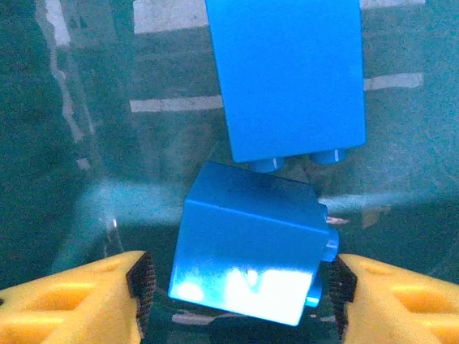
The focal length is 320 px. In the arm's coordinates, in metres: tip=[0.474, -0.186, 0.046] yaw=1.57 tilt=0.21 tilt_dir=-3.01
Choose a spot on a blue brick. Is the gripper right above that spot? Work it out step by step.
Blue brick: at (249, 251)
Spot straight below the gripper: (242, 268)
Offset right in the image ≈ 0.002 m
Offset up in the image ≈ 0.010 m
Image right, in the arm's axes = (cos(yaw), sin(yaw)) = (cos(1.57), sin(1.57)) = (0.001, 1.000)
Image up, in the arm's axes = (-sin(yaw), cos(yaw)) = (-1.000, 0.001)
Move = offset right × image right + offset up × image up = 0.002 × (0.001, 1.000) + 0.010 × (-1.000, 0.001) = (-0.010, 0.002) m
Target = tip + move = (0.474, -0.186) + (-0.010, 0.002) = (0.464, -0.184) m
Distance to move = √((-0.010)² + 0.002²) = 0.010 m
Lined up (within 0.02 m)? 0.010 < 0.02, so yes
